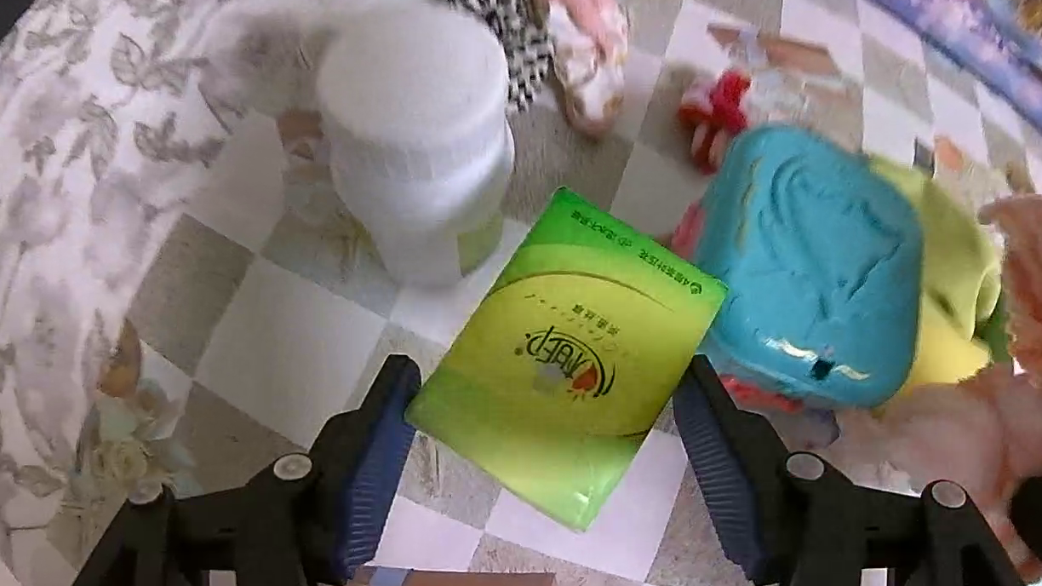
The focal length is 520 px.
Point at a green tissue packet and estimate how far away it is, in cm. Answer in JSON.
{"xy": [561, 370], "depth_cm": 10.4}
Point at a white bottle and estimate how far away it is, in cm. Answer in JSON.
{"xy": [409, 83], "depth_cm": 12.2}
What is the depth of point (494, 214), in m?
0.17
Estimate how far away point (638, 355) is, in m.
0.11
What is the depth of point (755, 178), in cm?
14.4
